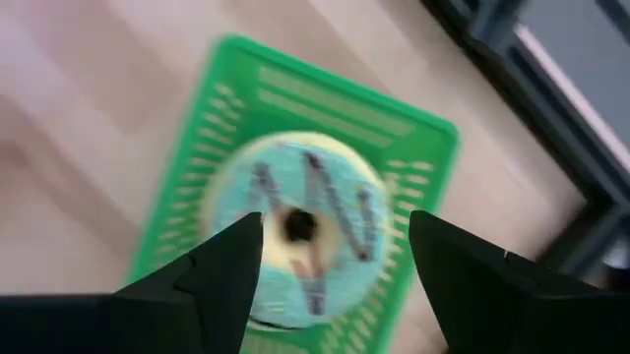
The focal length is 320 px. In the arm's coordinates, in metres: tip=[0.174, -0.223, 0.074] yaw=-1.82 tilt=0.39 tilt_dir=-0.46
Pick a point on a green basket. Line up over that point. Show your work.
Green basket: at (266, 93)
Spot straight below the gripper: (333, 221)
Error right in the picture: about -0.028 m
Error up in the picture: about 0.054 m
Picture right, in the arm's axes = (cos(yaw), sin(yaw)) = (cos(-1.82), sin(-1.82)) = (-0.247, -0.969)
Picture up, in the arm's axes = (-sin(yaw), cos(yaw)) = (0.969, -0.247)
Move = error right * picture right + error up * picture up = -0.028 * (-0.247, -0.969) + 0.054 * (0.969, -0.247) = (0.059, 0.014) m
Goal = tip + move = (0.174, -0.223) + (0.059, 0.014) = (0.233, -0.209) m
Length of the move = sqrt(0.059^2 + 0.014^2) = 0.061 m
Lined up already (within 0.02 m)? 0.061 >= 0.02, so no
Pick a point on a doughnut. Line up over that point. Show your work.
Doughnut: at (296, 177)
Spot straight below the gripper: (333, 221)
Error right in the picture: about -0.015 m
Error up in the picture: about 0.018 m
Picture right, in the arm's axes = (cos(yaw), sin(yaw)) = (cos(-1.82), sin(-1.82)) = (-0.247, -0.969)
Picture up, in the arm's axes = (-sin(yaw), cos(yaw)) = (0.969, -0.247)
Move = error right * picture right + error up * picture up = -0.015 * (-0.247, -0.969) + 0.018 * (0.969, -0.247) = (0.021, 0.010) m
Goal = tip + move = (0.174, -0.223) + (0.021, 0.010) = (0.195, -0.213) m
Length of the move = sqrt(0.021^2 + 0.010^2) = 0.023 m
Lined up already (within 0.02 m)? 0.023 >= 0.02, so no
